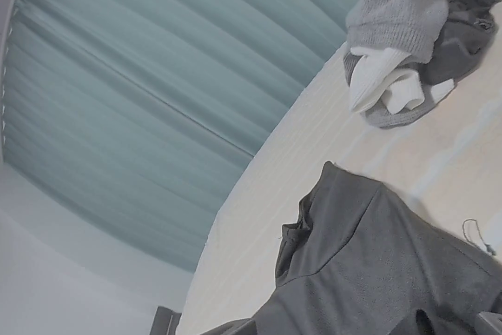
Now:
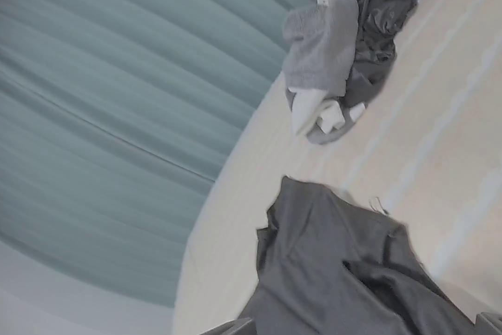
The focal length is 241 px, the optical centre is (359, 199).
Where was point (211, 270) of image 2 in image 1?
[232, 252]
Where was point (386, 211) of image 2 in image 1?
[489, 248]
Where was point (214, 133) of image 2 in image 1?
[261, 109]
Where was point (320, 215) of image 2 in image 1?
[374, 228]
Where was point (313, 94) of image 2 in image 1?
[386, 57]
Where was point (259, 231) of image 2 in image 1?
[285, 227]
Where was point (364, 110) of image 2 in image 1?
[453, 89]
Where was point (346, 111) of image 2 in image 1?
[427, 87]
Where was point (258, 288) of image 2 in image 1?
[273, 299]
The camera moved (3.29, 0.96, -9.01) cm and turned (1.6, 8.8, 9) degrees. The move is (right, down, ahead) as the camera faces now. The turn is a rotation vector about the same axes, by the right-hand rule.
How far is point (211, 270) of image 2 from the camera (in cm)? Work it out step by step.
Match in image 1: (232, 252)
Lens distortion: too large to triangulate
Estimated depth: about 62.4 cm
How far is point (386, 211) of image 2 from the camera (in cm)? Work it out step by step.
Match in image 1: (489, 248)
Lens distortion: too large to triangulate
Estimated depth: about 22.4 cm
